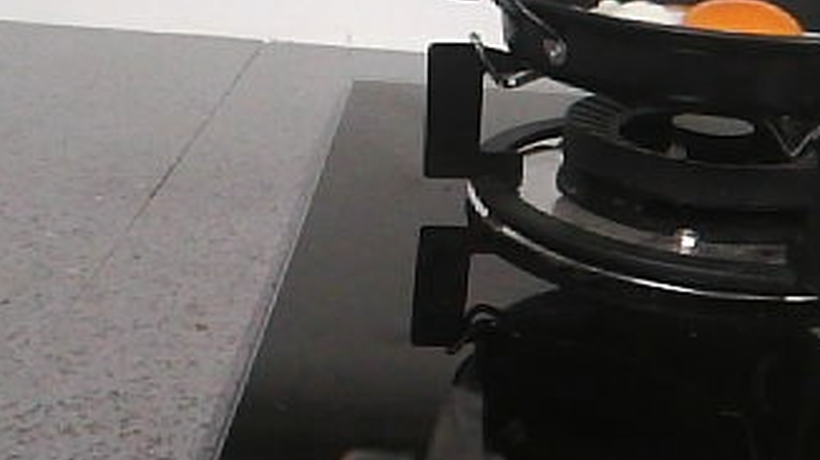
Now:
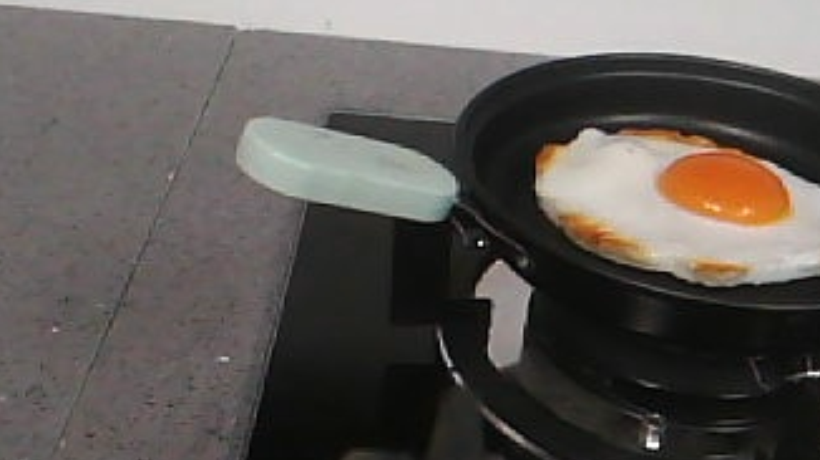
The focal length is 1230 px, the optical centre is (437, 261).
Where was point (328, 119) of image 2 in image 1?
[352, 89]
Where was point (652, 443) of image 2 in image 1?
[686, 250]
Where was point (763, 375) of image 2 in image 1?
[790, 153]
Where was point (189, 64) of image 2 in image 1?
[219, 58]
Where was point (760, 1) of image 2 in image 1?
out of view
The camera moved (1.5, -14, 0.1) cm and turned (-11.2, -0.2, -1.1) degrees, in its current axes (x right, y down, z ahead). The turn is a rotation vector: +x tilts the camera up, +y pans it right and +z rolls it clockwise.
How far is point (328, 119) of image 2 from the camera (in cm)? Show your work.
In image 1: (352, 89)
Lens distortion: small
With the camera's turn undone = (352, 89) rotated by (11.2, 0.2, 1.1) degrees = (358, -168)
Disparity in y = -168 - 119 = -287 px
Pixels from centre = -168 - 261 = -429 px
Depth = (focal length × move down - pixels from centre × move ahead) / disparity = (1230 × (-14) - (-429) × 0.1) / (-287) = (-17220 - (-42.9)) / (-287) = -17177.1 / (-287) = 59.9 cm
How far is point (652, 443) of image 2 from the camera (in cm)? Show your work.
In image 1: (686, 250)
Lens distortion: small
With the camera's turn undone = (686, 250) rotated by (11.2, 0.2, 1.1) degrees = (698, 11)
Disparity in y = 11 - 443 = -432 px
Pixels from centre = 11 - 261 = -250 px
Depth = (focal length × move down - pixels from centre × move ahead) / disparity = (1230 × (-14) - (-250) × 0.1) / (-432) = (-17220 - (-25)) / (-432) = -17195 / (-432) = 39.8 cm
